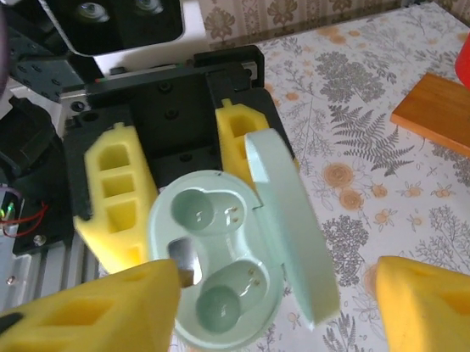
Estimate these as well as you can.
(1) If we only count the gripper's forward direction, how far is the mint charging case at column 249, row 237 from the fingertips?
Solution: 0.7 inches.
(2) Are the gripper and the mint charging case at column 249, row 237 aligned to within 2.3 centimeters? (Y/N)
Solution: Y
